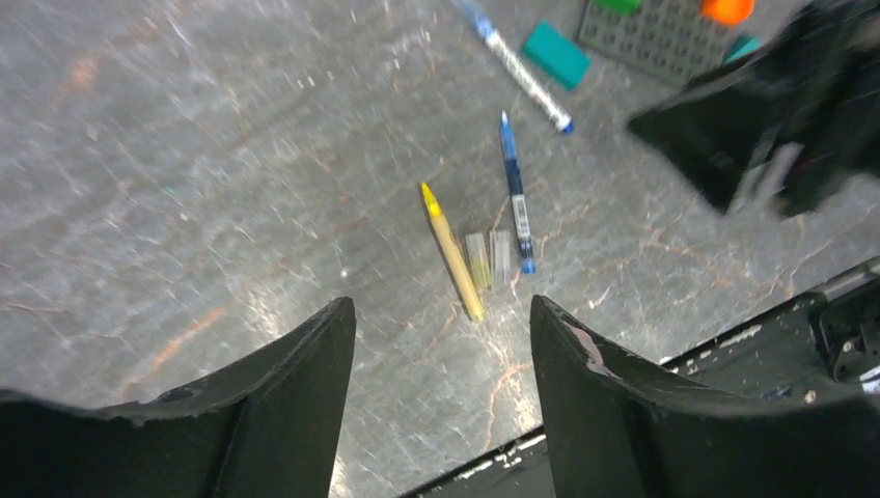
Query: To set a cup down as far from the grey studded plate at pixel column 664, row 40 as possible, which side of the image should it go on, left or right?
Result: left
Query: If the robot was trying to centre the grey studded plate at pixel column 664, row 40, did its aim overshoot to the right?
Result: no
